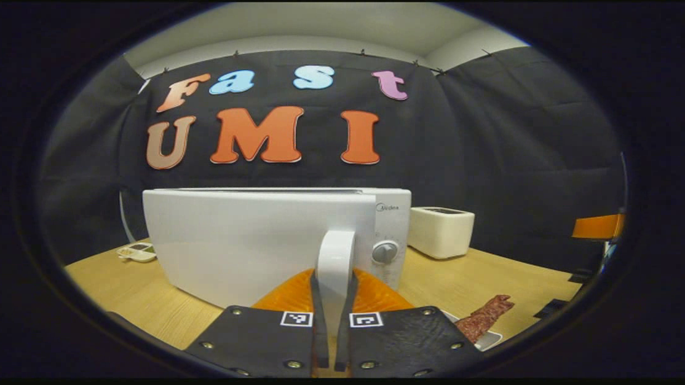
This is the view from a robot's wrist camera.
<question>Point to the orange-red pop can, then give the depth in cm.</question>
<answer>I can't see the orange-red pop can here.</answer>
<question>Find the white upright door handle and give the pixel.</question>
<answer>(336,254)</answer>
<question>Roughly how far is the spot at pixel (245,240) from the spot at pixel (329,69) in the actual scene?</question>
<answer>My estimate is 100.7 cm.</answer>
